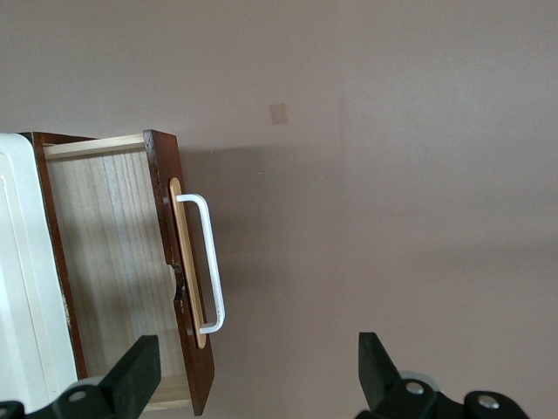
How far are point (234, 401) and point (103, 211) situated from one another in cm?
40.1

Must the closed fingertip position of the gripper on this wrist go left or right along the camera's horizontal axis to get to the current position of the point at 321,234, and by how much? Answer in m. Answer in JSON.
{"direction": "right", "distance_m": 0.074}

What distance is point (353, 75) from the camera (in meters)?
0.490

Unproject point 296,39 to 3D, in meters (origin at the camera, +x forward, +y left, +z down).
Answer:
(0.486, -0.021, -0.252)

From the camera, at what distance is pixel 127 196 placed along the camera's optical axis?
0.403 m

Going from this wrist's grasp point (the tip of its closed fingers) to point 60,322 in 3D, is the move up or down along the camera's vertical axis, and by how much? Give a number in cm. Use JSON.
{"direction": "down", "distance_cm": 5.9}

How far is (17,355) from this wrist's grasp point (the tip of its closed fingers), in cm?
26.4

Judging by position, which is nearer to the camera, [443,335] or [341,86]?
[341,86]

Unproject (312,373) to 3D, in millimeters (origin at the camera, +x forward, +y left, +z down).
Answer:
(574, -53, 270)

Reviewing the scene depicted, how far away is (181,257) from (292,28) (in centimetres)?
35.5

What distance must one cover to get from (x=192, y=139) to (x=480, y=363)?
592mm

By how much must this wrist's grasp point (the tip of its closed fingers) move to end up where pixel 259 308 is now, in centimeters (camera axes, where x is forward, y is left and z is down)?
(39.5, 2.5, 10.3)

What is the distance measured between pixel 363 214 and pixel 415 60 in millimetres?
234

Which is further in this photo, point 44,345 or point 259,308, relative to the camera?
point 259,308

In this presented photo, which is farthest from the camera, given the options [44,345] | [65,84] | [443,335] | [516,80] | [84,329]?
[443,335]

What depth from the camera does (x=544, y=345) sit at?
0.547m

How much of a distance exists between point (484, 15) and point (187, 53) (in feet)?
1.389

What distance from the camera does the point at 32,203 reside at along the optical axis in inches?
12.73

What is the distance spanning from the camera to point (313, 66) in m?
0.491

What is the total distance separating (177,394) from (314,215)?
304 mm

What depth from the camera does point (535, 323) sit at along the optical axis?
54.1 centimetres

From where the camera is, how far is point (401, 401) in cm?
9.6

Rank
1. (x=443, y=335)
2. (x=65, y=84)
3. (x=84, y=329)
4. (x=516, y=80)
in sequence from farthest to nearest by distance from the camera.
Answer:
(x=443, y=335) > (x=65, y=84) > (x=516, y=80) > (x=84, y=329)

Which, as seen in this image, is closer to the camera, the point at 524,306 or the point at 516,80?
the point at 516,80

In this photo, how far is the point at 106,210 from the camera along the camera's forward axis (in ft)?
1.349

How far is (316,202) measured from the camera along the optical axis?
1.719ft

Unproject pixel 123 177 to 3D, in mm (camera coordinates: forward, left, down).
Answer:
(396, 186, -43)
